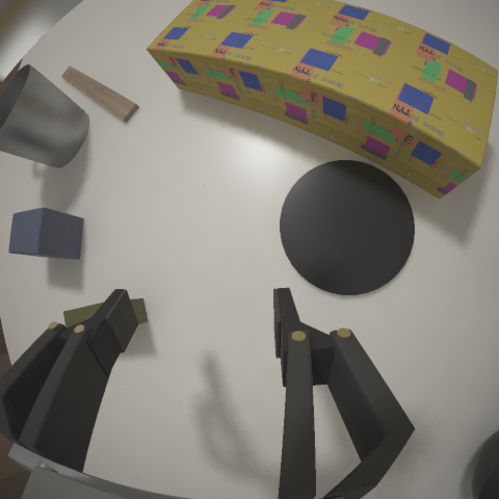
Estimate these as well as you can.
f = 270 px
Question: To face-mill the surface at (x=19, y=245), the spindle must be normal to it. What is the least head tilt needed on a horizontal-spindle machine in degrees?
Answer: Approximately 90 deg.

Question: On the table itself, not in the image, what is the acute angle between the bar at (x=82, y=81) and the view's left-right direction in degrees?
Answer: Approximately 39 deg.

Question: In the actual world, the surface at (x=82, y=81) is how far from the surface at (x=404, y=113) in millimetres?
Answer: Approximately 360 millimetres.

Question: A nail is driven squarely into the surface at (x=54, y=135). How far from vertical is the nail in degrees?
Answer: Approximately 85 deg.

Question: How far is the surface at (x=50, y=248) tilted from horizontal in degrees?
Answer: Approximately 90 deg.

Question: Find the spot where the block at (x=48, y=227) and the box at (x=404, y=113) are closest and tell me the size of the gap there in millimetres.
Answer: Approximately 149 millimetres.

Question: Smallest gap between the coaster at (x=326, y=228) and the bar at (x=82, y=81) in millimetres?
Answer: Approximately 175 millimetres.

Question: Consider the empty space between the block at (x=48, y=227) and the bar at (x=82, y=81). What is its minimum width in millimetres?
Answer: Approximately 100 millimetres.

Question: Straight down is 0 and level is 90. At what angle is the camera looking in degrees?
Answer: Approximately 16 deg.

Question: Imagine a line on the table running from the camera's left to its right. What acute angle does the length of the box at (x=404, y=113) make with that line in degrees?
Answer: Approximately 31 deg.

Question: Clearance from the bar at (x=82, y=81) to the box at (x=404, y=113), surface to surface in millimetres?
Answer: Approximately 44 millimetres.

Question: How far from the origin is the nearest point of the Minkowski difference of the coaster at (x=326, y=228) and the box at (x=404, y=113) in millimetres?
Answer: Approximately 4 millimetres.

